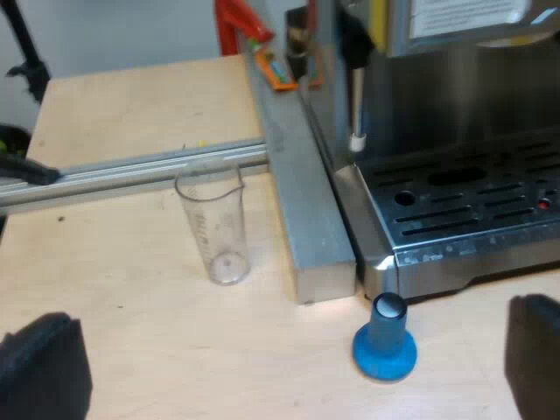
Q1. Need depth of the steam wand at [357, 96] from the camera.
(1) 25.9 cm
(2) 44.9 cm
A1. 2

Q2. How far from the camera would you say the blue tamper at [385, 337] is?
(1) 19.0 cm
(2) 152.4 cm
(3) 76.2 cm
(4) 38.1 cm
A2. 4

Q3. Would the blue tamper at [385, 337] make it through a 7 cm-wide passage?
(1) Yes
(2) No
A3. 1

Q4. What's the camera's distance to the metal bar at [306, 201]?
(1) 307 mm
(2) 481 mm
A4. 2

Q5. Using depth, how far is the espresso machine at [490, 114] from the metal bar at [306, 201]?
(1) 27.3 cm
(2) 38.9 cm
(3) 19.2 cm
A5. 3

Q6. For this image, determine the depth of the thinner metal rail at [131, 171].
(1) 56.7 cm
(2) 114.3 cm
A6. 1

